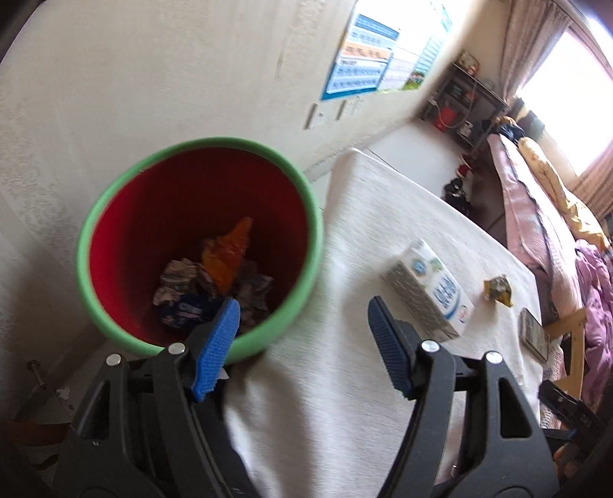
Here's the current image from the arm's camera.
pixel of the small yellow wrapper - (498, 289)
the orange bag seen at (226, 257) observed depth - 31.9cm
red bin visible - yes
